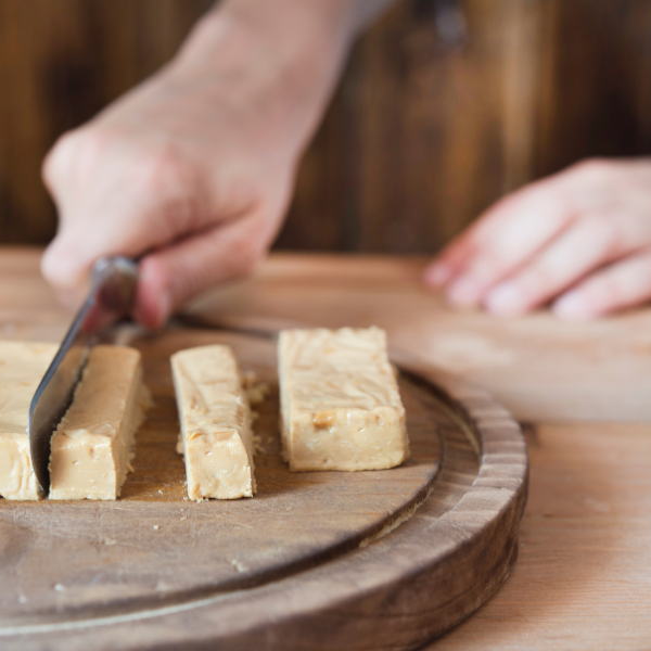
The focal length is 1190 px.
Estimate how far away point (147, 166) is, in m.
0.726
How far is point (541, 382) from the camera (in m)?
0.689
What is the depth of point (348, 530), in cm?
49.1
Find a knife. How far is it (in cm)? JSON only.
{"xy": [76, 354], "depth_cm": 60.5}
